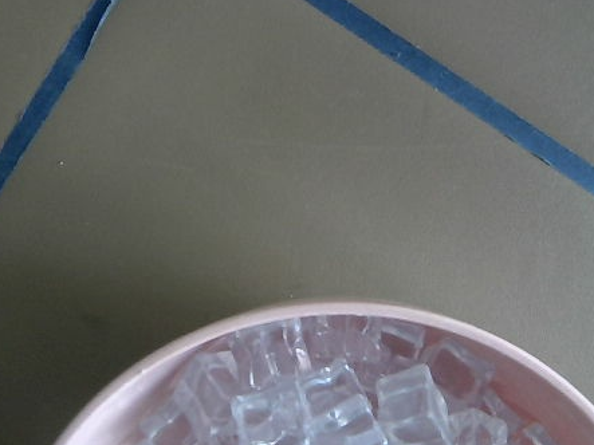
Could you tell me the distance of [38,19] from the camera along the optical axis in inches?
10.52

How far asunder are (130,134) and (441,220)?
0.14m

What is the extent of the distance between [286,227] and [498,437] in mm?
118

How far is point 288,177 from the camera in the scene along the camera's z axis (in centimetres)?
26.9

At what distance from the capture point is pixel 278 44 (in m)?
0.26

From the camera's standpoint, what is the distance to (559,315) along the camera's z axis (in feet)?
0.89

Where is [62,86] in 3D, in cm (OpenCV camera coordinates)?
(-10.1, -5.9, 27.0)

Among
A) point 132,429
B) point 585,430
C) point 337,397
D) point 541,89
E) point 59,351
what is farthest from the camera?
point 59,351

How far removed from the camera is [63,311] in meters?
0.28

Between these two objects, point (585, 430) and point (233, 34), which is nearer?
point (585, 430)

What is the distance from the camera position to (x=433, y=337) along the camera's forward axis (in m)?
0.23

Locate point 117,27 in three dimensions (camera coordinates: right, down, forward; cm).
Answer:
(-7.7, -8.3, 26.6)

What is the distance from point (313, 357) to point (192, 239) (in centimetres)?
8.4

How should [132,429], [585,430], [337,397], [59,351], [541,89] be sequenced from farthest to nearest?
[59,351] → [541,89] → [132,429] → [337,397] → [585,430]

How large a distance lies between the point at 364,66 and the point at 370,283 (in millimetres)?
94

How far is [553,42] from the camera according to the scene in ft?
0.84

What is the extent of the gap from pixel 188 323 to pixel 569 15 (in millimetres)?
212

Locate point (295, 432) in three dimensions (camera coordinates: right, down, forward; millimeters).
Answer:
(0, 71, 213)

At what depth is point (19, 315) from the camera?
284 mm

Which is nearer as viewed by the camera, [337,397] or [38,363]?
[337,397]

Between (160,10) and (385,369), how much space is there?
174 mm

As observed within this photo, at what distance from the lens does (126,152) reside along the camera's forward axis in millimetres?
272
